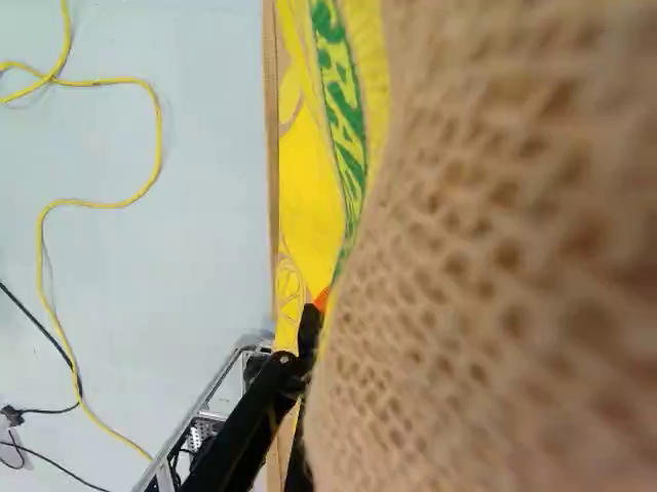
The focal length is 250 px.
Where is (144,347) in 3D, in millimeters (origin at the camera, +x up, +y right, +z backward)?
(-332, -706, -891)

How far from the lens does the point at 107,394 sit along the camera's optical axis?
98.9 cm

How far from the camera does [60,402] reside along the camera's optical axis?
1.035 metres

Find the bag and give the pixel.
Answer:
(503, 257)

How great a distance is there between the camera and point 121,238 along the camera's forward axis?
2.526 feet

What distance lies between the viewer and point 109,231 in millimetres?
766

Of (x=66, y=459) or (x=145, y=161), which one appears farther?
(x=66, y=459)

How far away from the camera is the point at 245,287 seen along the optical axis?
0.780 metres

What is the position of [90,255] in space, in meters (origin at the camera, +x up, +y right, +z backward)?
(0.006, -0.815, -0.799)

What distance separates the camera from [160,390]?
3.112ft

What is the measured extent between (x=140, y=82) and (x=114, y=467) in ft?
5.511

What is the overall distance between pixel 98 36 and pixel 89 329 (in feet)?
3.070

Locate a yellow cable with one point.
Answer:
[158, 137]

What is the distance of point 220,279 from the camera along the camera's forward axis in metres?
0.780

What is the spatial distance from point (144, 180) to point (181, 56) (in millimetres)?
343

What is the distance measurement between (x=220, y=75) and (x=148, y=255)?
0.574 metres

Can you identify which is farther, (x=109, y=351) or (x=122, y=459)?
(x=122, y=459)

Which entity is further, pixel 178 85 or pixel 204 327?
pixel 204 327

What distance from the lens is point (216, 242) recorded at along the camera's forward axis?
741 mm
